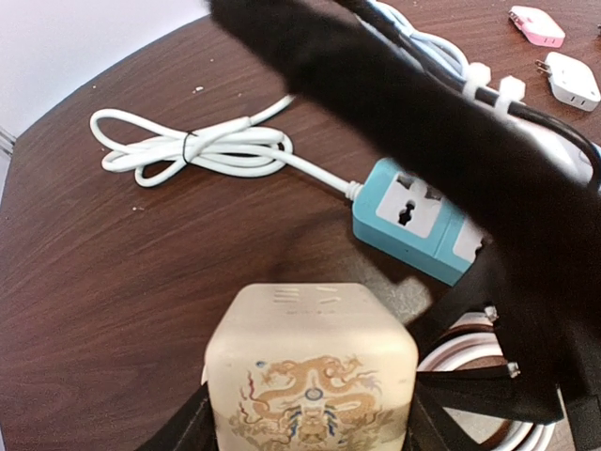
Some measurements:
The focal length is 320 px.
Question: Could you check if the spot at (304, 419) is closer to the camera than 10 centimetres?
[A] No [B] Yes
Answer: B

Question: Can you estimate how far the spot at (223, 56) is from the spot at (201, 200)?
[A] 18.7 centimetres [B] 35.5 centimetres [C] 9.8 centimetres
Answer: A

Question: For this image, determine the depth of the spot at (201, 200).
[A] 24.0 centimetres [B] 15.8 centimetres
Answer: A

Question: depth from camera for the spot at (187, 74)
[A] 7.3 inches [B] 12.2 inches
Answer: B

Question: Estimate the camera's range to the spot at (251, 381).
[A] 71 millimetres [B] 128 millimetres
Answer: A

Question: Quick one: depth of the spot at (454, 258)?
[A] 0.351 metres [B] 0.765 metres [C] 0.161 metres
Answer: C

